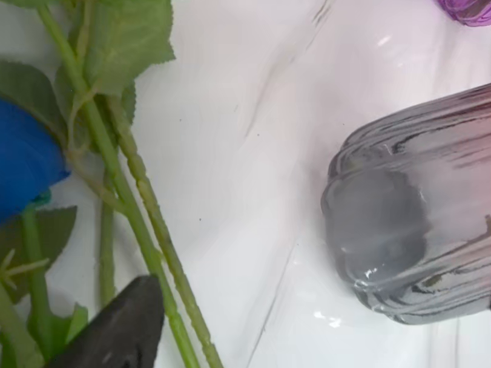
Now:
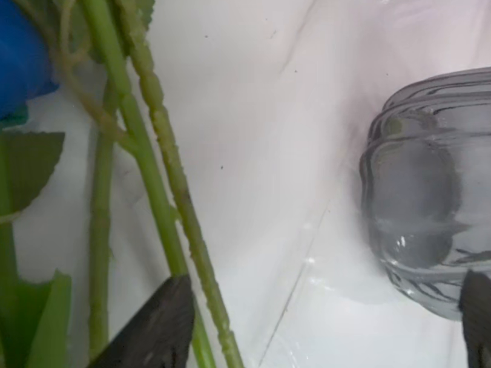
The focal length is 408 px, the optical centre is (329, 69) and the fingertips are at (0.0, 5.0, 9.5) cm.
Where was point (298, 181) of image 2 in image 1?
[267, 222]
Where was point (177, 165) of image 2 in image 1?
[159, 219]
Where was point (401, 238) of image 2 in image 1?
[361, 256]
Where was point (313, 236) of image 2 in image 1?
[284, 268]
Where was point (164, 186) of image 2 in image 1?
[151, 235]
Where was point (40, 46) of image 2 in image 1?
[56, 148]
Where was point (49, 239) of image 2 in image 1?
[70, 284]
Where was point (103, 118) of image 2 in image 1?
[103, 193]
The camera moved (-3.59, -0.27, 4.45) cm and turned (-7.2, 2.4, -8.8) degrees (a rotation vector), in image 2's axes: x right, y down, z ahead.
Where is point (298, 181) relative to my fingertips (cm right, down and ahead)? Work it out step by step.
Match in image 1: (267, 222)
Lens distortion: small
With the camera's turn undone = (267, 222) rotated by (7.2, -2.4, 8.8) degrees = (234, 155)
Parallax in x = 234 - 298 = -64 px
Pixels from centre = 234 - 329 = -95 px
Depth = (focal length * move right - pixels from centre * move ahead) / parallax = (408 * (-3.59) - (-95) * 4.45) / (-64) = (-1464.72 - (-422.75)) / (-64) = -1041.97 / (-64) = 16.3 cm
Right of the camera: about -1.2 cm
Down from the camera: about 4.2 cm
Offset = (right, down, depth) - fingertips = (-1.2, 4.2, 16.3) - (0.0, 5.0, 9.5) = (-1.2, -0.8, 6.8) cm
Would the fingertips close on that exact spot? no
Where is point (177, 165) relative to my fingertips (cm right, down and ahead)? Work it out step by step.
Match in image 1: (159, 219)
Lens distortion: small
With the camera's turn undone = (159, 219) rotated by (7.2, -2.4, 8.8) degrees = (128, 137)
Parallax in x = 128 - 177 = -49 px
Pixels from centre = 128 - 329 = -201 px
Depth = (focal length * move right - pixels from centre * move ahead) / parallax = (408 * (-3.59) - (-201) * 4.45) / (-49) = (-1464.72 - (-894.45)) / (-49) = -570.27 / (-49) = 11.6 cm
Right of the camera = (x - centre x) * depth / focal length = (177 - 329) * 11.6 / 408 = -4.3 cm
Down from the camera = (y - centre y) * depth / focal length = (165 - 69) * 11.6 / 408 = 2.7 cm
Offset = (right, down, depth) - fingertips = (-4.3, 2.7, 11.6) - (0.0, 5.0, 9.5) = (-4.3, -2.3, 2.1) cm
Would the fingertips close on that exact spot? no
